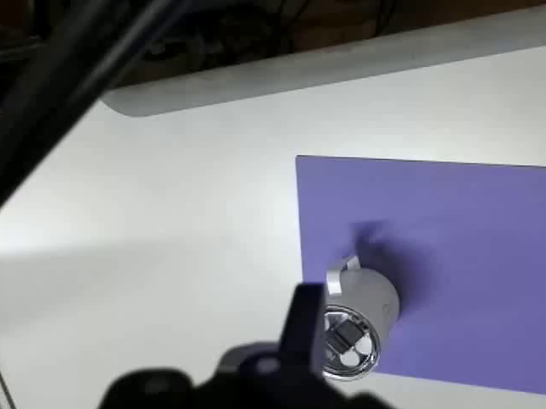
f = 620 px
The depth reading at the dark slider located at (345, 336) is 0.61 meters.
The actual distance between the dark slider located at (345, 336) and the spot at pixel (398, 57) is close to 0.28 meters.
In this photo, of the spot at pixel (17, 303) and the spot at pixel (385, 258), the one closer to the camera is the spot at pixel (385, 258).
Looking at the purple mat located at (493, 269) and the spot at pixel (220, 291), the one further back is the spot at pixel (220, 291).
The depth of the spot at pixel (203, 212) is 0.74 meters.
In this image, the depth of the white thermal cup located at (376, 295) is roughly 0.63 meters.
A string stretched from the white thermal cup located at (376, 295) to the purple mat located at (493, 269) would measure 0.13 meters.
